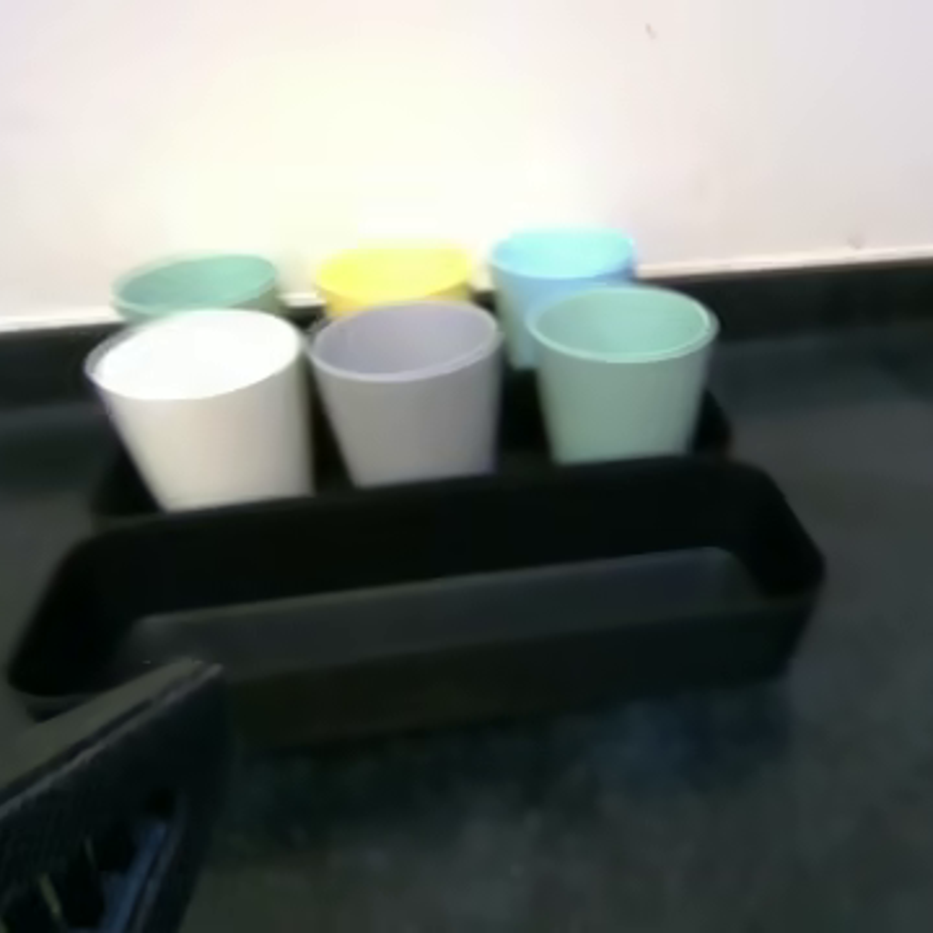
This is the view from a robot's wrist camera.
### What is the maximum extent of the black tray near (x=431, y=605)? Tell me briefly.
Probably 27.1 cm.

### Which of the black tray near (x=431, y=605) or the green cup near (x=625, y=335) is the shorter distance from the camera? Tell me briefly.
Should be the black tray.

